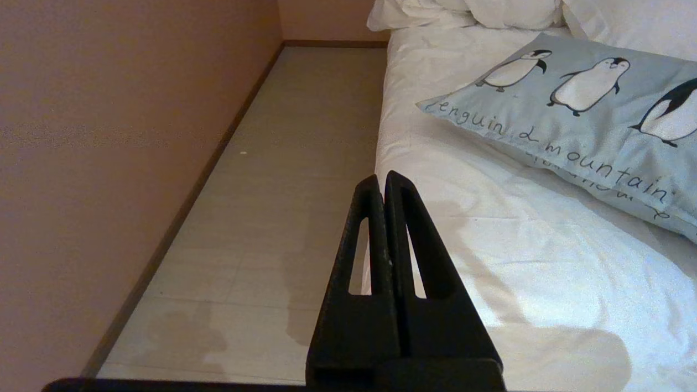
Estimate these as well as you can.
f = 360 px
I need to know which is nearer the camera, the floor seen at x=284, y=181 or the bed seen at x=522, y=264.
Answer:
bed
Of the spot at x=178, y=264 and the spot at x=67, y=45, which has the smaller depth?
Answer:
spot at x=67, y=45
Is it more than 370 mm from the camera to the spot at x=580, y=48? (yes/no)
Answer:
yes
I need to know which is nearer the camera, the spot at x=356, y=106 or the spot at x=69, y=291.
Answer:
spot at x=69, y=291
